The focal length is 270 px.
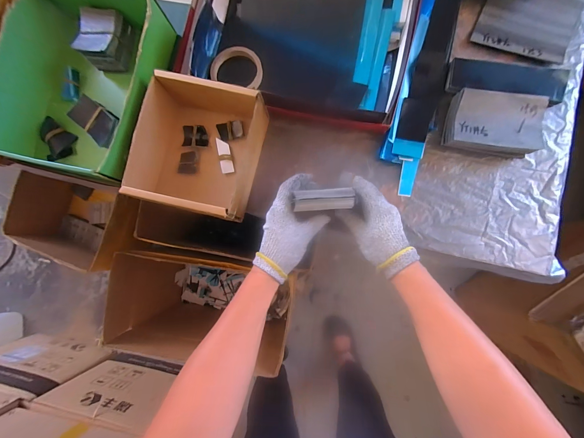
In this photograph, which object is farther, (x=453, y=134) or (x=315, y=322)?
(x=315, y=322)

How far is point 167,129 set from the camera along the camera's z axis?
0.464 meters

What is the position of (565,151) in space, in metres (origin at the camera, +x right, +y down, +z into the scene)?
(0.444, -0.110, 0.447)

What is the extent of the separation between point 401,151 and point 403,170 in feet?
0.106

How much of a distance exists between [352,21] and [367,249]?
39.7 centimetres

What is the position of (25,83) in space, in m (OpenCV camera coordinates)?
(-0.504, -0.256, 0.489)

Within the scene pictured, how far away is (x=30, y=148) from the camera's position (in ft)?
1.703

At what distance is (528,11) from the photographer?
0.464m

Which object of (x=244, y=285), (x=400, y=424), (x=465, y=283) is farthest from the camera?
(x=465, y=283)

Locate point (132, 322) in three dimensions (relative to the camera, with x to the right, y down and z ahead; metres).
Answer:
(-0.528, 0.344, 0.869)

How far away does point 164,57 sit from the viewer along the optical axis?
0.489 metres

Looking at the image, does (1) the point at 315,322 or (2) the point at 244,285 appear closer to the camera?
(2) the point at 244,285

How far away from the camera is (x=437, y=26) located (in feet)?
1.519

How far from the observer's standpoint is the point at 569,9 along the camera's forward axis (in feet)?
1.516

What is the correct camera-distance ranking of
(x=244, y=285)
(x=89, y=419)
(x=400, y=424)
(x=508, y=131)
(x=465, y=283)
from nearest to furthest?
(x=244, y=285) → (x=508, y=131) → (x=89, y=419) → (x=400, y=424) → (x=465, y=283)

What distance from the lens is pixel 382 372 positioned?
42.07 inches

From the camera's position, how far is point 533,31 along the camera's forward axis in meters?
0.460

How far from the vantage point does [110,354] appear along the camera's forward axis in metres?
1.201

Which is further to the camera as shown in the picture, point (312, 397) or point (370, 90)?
point (312, 397)

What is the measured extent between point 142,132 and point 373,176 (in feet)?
1.276

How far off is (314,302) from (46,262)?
1365 mm

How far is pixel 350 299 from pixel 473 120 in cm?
88.5

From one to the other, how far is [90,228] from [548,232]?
123.6 centimetres
